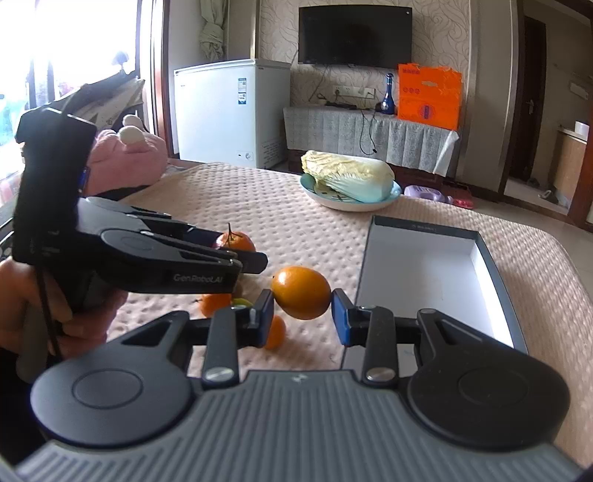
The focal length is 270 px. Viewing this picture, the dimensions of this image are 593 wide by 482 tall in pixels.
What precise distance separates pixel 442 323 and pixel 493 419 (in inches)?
1.78

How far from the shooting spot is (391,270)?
34.6cm

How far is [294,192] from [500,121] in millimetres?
1954

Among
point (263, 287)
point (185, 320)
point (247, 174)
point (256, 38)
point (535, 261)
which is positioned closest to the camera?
point (185, 320)

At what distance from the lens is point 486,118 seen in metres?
1.603

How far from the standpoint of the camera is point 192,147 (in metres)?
2.134

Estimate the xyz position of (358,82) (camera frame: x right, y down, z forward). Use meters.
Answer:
(0.462, -1.177, 1.970)

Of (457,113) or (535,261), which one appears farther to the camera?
(457,113)

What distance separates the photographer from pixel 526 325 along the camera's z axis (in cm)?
24.0

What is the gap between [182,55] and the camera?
6.548ft

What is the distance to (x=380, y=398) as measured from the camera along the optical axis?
0.047 metres

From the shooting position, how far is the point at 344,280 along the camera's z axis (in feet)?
1.097

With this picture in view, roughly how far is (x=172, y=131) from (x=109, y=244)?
8.370 feet

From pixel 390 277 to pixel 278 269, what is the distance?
0.144 meters

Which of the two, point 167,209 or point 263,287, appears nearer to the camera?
point 263,287

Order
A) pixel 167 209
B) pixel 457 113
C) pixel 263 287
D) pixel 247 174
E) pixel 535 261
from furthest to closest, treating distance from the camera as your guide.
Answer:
pixel 457 113
pixel 247 174
pixel 167 209
pixel 535 261
pixel 263 287

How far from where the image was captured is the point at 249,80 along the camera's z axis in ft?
5.492

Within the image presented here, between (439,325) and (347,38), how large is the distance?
227.8cm

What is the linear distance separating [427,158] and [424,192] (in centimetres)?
23.3

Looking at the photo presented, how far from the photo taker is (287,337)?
256 millimetres

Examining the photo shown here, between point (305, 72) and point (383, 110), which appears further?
point (305, 72)

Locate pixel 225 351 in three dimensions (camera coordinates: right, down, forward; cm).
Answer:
(-2.0, 3.2, 6.5)

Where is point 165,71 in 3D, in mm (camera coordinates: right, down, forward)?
(-1188, -1375, 1910)
